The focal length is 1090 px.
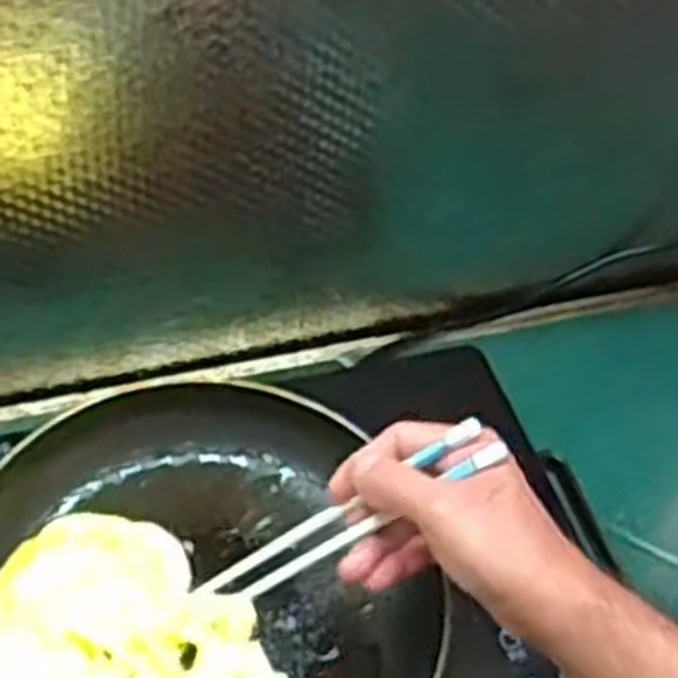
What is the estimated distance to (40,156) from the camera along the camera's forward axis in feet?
2.22

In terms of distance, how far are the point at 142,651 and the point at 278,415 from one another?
0.18 metres

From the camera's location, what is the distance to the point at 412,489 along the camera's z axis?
525 mm

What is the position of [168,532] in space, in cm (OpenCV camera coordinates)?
(-10.7, 12.0, 67.8)

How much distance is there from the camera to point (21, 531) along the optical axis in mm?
678

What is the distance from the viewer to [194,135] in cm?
71.1

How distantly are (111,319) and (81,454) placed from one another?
149mm

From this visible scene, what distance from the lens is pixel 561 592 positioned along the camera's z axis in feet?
1.59

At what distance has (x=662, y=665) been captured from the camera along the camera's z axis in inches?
18.14

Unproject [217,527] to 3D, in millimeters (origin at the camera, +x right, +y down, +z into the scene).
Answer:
(-79, 121, 700)

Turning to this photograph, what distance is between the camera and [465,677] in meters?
0.68

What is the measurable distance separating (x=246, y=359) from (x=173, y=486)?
0.21 m

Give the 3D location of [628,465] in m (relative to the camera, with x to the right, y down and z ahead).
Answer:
(0.244, 0.107, 0.937)

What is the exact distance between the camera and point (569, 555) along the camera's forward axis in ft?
1.66

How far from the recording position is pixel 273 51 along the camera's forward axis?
0.67 meters
